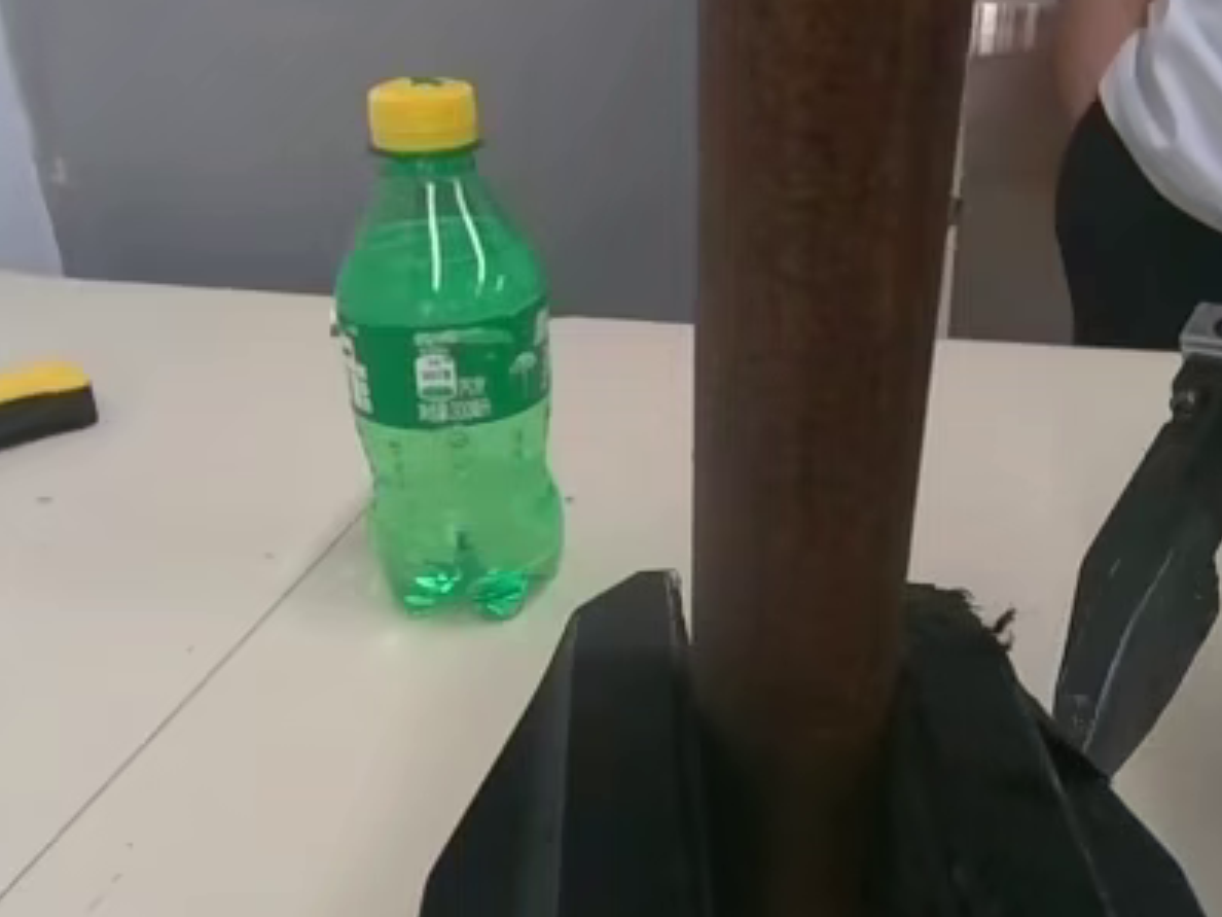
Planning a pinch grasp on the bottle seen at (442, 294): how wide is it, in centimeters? 5.9 cm.
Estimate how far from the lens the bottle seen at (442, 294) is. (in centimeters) 33.5 cm.
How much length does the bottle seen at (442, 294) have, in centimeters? 15.5 cm.
